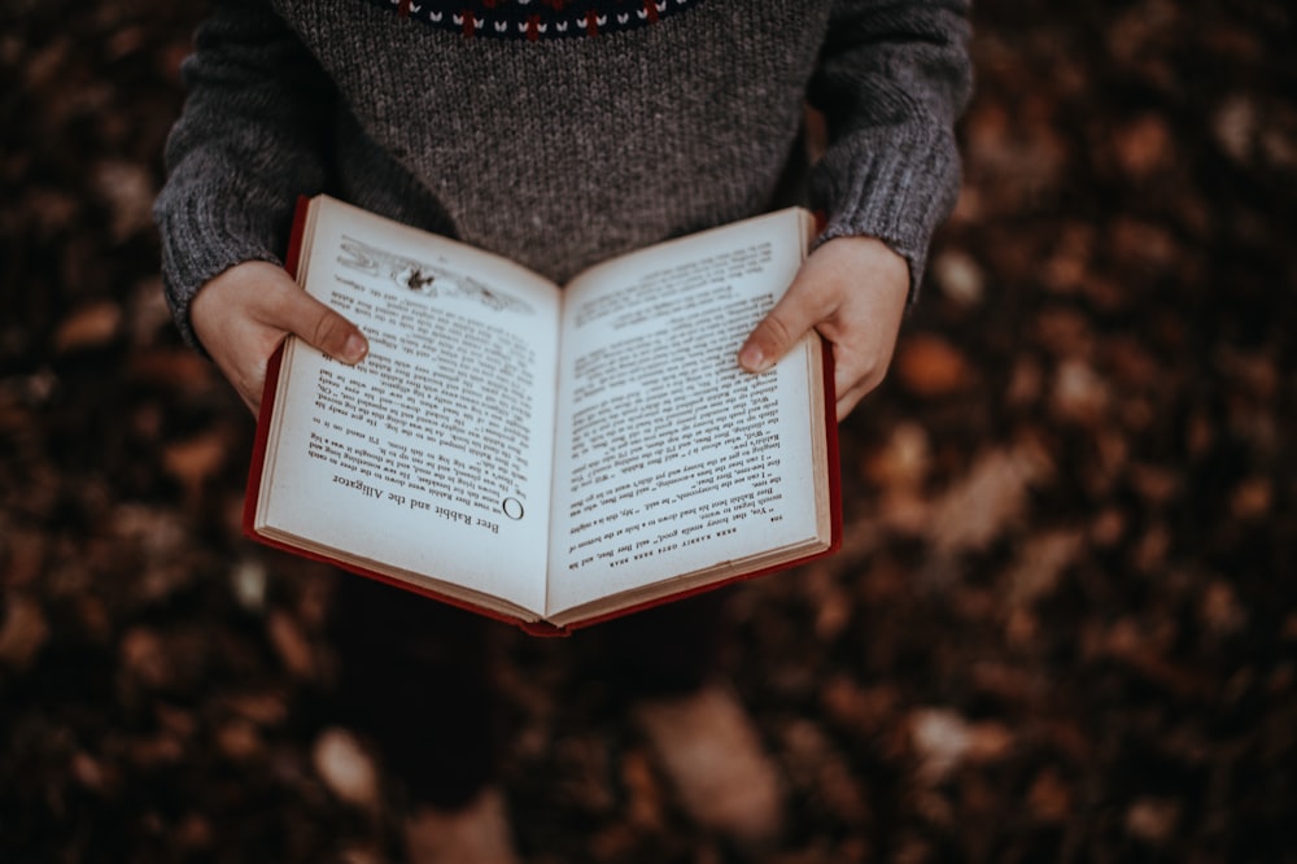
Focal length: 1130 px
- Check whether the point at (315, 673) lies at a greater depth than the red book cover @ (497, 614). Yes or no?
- yes
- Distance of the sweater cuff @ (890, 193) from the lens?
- about 48.8 cm
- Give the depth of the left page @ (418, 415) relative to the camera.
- about 46.8 cm
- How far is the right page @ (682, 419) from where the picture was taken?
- about 47.8 cm
